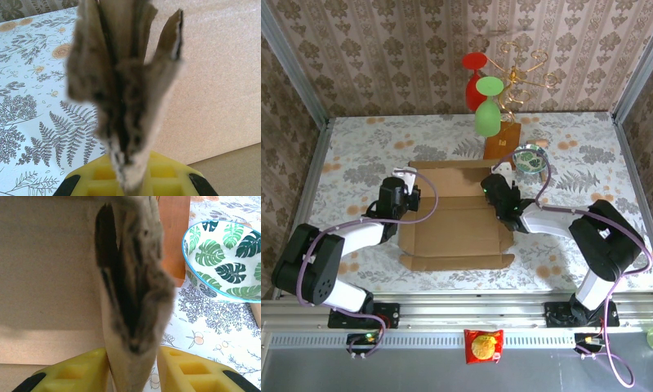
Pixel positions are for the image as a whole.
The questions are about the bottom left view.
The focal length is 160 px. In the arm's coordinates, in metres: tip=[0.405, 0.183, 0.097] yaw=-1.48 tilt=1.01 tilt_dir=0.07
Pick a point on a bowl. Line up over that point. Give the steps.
Bowl: at (228, 257)
Spot straight below the gripper: (133, 354)
Error right in the image ≈ 0.142 m
Error up in the image ≈ 0.146 m
Image right, in the arm's axes = (cos(yaw), sin(yaw)) = (cos(-1.48), sin(-1.48)) = (0.091, -0.996)
Image up, in the arm's axes = (-sin(yaw), cos(yaw)) = (0.996, 0.091)
Move = error right × image right + error up × image up = 0.142 × (0.091, -0.996) + 0.146 × (0.996, 0.091) = (0.158, -0.128) m
Target = tip + move = (0.405, 0.183) + (0.158, -0.128) = (0.563, 0.055) m
Length of the move = √(0.158² + (-0.128)²) = 0.203 m
Lined up before the move (within 0.02 m)? 0.203 ≥ 0.02, so no
